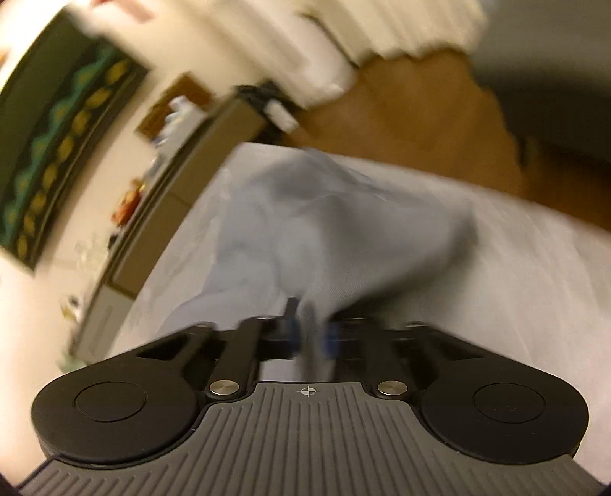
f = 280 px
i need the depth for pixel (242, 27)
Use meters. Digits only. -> 1.129
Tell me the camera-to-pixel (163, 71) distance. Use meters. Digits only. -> 1.248
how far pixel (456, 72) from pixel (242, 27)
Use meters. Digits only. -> 1.077
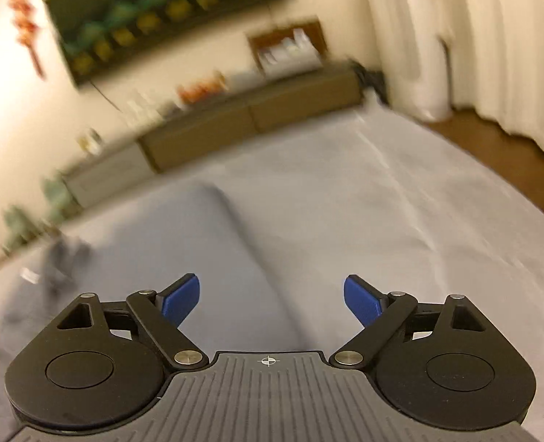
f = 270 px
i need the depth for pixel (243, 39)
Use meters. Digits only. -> 1.294
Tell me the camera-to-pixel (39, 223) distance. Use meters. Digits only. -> 1.359
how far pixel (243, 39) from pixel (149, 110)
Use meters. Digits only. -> 0.666
